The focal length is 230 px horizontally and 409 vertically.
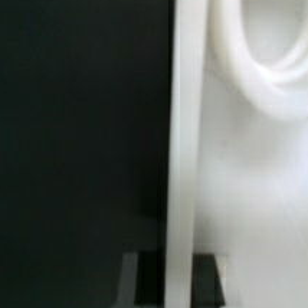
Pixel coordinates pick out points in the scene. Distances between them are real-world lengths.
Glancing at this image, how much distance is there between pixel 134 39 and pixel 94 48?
1.6cm

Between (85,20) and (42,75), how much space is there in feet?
0.075

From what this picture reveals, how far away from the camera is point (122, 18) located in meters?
0.088

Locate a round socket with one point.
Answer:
(244, 69)

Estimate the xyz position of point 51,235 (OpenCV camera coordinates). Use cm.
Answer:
(-4.7, 2.1, 10.7)

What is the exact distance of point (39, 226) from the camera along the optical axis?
0.106 meters

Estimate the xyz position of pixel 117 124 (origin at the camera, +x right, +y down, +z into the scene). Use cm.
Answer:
(-1.5, -0.7, 9.5)

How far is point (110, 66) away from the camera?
0.091m

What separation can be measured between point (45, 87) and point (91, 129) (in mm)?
21

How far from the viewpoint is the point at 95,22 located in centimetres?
8.9

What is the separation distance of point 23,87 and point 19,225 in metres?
0.037

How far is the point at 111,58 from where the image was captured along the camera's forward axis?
0.091m

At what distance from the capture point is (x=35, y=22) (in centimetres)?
9.1

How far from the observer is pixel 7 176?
0.104 metres

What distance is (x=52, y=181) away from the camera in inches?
4.02
